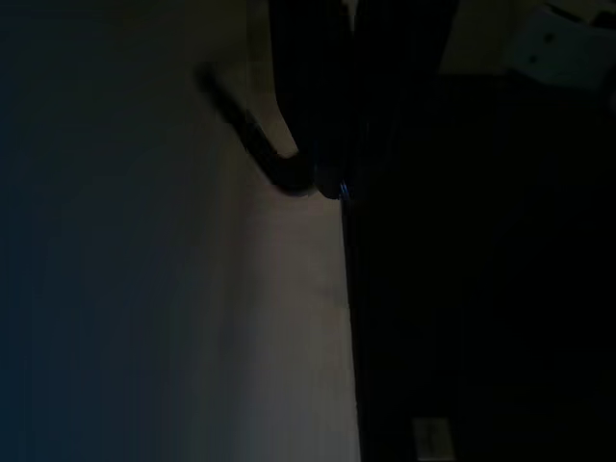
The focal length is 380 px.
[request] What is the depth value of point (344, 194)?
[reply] Somewhere near 4.0 inches.
